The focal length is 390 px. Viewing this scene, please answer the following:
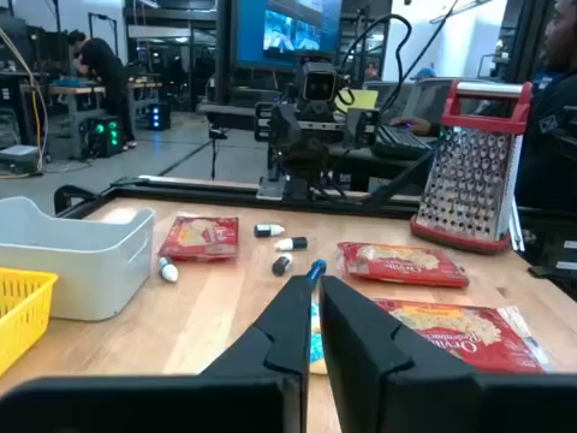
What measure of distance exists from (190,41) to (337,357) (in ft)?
17.664

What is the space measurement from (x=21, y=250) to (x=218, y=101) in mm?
999

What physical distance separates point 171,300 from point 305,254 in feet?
0.706

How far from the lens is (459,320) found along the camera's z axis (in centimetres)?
41.5

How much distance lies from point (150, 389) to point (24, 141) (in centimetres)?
477.3

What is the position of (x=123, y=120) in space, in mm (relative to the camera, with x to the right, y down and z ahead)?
(-2016, -1163, 4672)

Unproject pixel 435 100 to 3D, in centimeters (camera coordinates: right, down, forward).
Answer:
(60.9, -48.1, 163.4)

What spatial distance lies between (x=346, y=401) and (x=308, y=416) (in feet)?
0.803

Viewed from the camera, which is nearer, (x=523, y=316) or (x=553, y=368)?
(x=553, y=368)

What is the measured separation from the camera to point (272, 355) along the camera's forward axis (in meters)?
0.063

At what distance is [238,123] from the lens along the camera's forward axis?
1.222 metres

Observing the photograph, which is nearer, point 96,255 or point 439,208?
point 96,255

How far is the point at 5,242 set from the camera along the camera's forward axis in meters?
0.460

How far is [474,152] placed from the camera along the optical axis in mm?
606

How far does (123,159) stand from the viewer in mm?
4527

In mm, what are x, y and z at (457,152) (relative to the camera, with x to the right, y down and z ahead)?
(265, -101, 621)

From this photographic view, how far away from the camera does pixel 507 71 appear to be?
675 millimetres

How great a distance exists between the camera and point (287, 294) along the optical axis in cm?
9.2

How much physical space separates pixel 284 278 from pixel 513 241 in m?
0.421

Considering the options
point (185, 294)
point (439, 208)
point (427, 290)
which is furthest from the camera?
point (439, 208)

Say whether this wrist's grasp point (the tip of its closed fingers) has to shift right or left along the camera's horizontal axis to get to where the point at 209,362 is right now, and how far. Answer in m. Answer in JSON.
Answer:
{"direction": "left", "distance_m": 0.077}

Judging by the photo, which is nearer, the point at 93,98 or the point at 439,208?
the point at 439,208

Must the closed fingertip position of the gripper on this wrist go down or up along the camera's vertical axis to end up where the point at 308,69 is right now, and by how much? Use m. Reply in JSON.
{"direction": "up", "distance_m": 0.232}

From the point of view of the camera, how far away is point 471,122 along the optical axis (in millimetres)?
595

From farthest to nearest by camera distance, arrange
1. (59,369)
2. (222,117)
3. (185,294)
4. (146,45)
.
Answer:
(146,45) → (222,117) → (185,294) → (59,369)

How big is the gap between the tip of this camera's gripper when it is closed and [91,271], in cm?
31.5

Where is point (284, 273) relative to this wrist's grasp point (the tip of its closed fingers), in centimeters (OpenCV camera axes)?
(-1.3, 5.5, 40.0)
